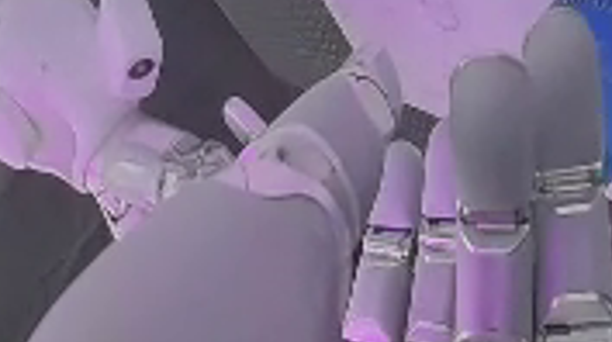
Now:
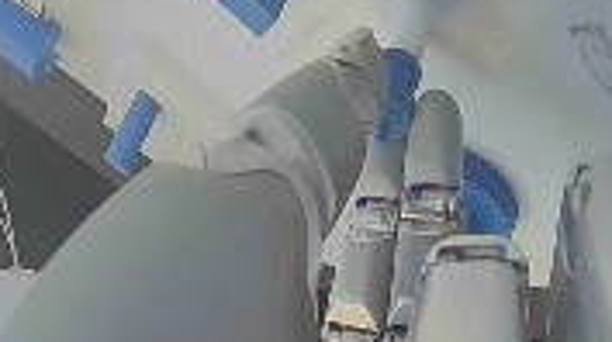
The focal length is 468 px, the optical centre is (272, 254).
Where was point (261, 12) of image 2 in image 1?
out of view
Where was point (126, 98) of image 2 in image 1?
out of view
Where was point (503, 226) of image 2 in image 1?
out of view
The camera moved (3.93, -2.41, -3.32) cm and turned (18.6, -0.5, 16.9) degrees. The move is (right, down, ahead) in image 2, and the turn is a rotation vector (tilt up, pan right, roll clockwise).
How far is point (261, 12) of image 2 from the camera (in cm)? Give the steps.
In image 1: out of view, so can't triangulate
Depth by eye: about 11.4 cm
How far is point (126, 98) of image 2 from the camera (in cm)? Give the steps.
In image 1: out of view, so can't triangulate
Depth by eye: about 29.0 cm
